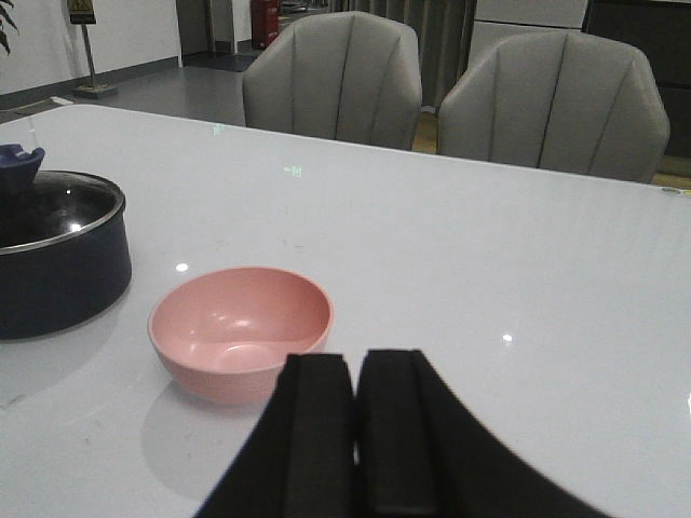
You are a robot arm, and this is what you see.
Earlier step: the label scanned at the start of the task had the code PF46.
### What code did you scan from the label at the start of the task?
The code I scanned was PF46.

### Along the camera's viewing axis, how much farther is pixel (442, 136) than pixel (420, 169)?
about 35.9 centimeters

### Say the depth of the bowl located at (240, 330).
about 44.4 centimeters

### How far off is pixel (274, 50) from whoever took this picture?
about 134.0 centimeters

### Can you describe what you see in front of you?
A pink bowl and a dark pot with a lid sit on a glossy white table, with grey chairs behind it and my dark gripper fingers in the foreground.

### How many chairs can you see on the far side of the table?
I can see two chairs.

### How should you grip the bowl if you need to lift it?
I should pinch its rim gently and keep it level as I lift.

### How far into the scene is pixel (297, 26), counting from the camera?
about 135.7 centimeters

